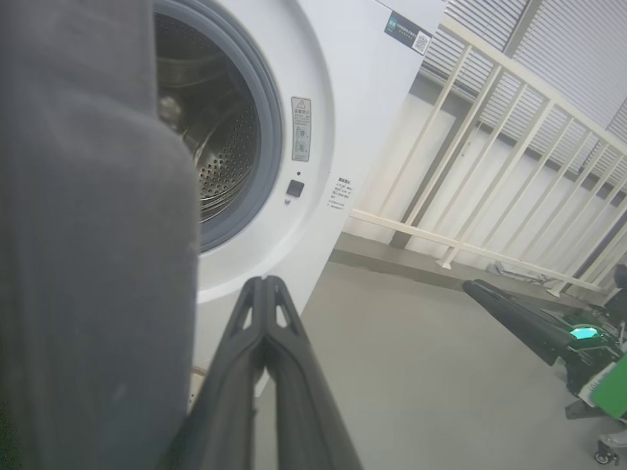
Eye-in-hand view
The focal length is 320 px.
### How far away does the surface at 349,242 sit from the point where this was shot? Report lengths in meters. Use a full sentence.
The range from the camera to the surface at 349,242 is 1.700 meters.

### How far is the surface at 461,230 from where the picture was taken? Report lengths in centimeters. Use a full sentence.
Measured from the camera, the surface at 461,230 is 183.5 centimeters away.

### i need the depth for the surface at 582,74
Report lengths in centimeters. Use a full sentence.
The surface at 582,74 is at a depth of 173.5 centimeters.

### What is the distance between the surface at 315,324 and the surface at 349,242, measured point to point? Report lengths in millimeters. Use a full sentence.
Taking depth into account, the surface at 315,324 and the surface at 349,242 are 739 millimeters apart.

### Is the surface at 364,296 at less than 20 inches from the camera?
nope

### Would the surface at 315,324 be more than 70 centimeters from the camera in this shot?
yep

